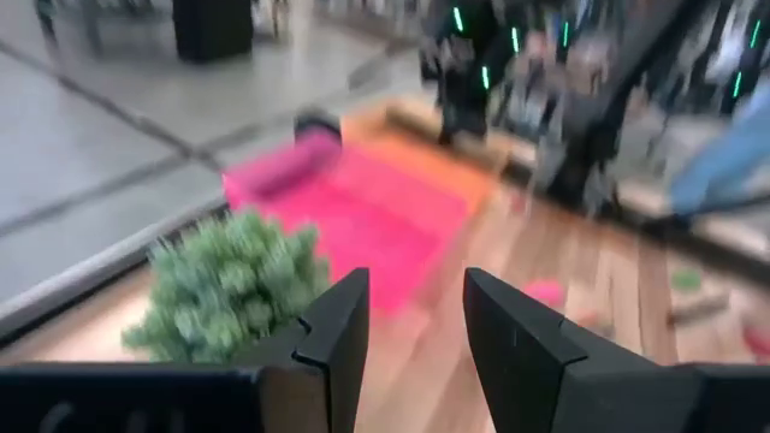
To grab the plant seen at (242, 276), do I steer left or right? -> left
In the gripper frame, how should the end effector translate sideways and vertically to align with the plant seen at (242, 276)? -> 0.102 m to the left, 0.062 m down
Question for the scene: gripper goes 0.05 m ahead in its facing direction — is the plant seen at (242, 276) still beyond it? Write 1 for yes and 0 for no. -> 1
